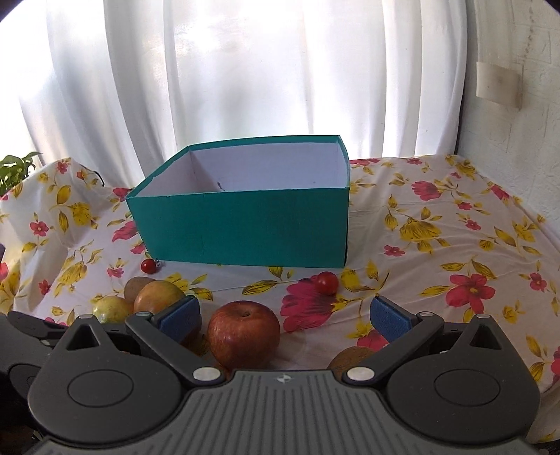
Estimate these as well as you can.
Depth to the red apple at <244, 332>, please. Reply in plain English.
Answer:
198 mm from the camera.
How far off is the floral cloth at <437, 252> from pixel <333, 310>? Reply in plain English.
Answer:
Roughly 180 mm.
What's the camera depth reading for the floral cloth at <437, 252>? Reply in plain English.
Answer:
Maybe 321 mm.
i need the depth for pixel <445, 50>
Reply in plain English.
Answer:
Depth: 422 mm.
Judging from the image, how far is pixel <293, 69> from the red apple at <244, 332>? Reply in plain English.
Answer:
roughly 512 mm
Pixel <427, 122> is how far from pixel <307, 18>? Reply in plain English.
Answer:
About 386 mm.
